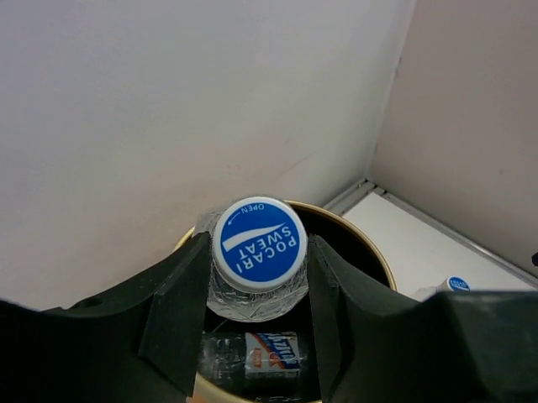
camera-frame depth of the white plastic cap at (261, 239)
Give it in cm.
13.9 cm

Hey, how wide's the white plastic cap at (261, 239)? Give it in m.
0.040 m

